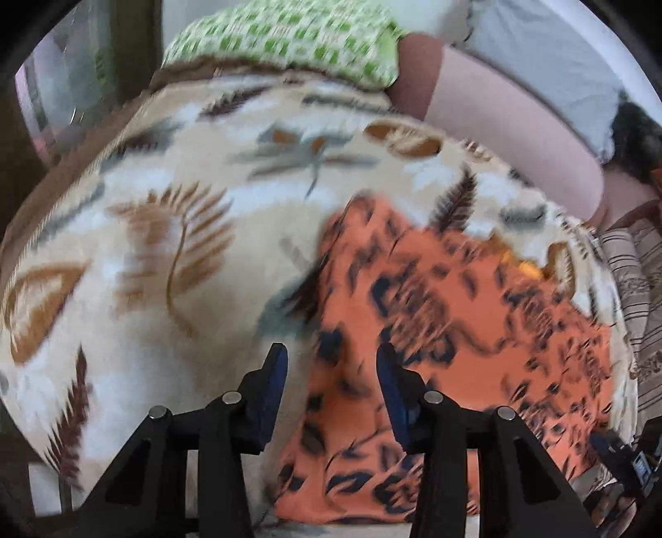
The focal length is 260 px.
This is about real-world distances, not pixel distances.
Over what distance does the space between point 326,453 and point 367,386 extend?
0.048m

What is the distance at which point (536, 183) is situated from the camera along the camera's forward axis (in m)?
0.458

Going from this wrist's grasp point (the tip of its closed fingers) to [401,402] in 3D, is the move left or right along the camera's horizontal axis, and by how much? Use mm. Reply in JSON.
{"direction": "right", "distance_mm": 25}

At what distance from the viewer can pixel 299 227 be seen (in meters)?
0.223

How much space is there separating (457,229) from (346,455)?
0.271 metres

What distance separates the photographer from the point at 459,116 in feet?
1.386

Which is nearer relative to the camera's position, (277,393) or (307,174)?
(277,393)

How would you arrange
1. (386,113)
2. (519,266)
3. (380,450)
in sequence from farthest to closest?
(386,113) → (519,266) → (380,450)

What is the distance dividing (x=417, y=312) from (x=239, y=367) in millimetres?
129

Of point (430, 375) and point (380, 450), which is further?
point (430, 375)

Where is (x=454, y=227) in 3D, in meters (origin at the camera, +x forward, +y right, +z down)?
(0.280, 0.152, -0.069)

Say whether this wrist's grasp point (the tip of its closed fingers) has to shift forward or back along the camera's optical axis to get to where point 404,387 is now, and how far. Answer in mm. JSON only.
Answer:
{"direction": "back", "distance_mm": 46}

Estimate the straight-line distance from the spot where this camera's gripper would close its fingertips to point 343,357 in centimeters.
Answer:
2.0

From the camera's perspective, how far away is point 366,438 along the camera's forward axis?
0.134 metres

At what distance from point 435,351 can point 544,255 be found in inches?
13.42

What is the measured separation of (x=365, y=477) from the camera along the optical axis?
0.402 feet

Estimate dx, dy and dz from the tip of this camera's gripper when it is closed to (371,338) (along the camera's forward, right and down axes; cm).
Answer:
(2.8, 2.7, 0.0)

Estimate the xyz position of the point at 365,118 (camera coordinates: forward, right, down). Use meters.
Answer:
(0.360, 0.059, -0.277)

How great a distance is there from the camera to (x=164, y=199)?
212 mm

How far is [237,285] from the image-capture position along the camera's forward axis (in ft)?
0.590

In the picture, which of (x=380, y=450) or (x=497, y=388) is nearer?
(x=380, y=450)

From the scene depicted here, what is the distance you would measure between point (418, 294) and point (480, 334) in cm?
6.9

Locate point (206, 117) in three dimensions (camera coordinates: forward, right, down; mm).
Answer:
(302, -194, -262)

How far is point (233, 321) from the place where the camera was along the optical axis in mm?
165

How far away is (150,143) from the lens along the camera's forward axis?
0.256 meters

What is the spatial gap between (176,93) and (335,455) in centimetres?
53.9

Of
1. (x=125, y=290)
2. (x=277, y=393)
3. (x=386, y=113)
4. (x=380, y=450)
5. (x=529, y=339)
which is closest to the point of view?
(x=277, y=393)
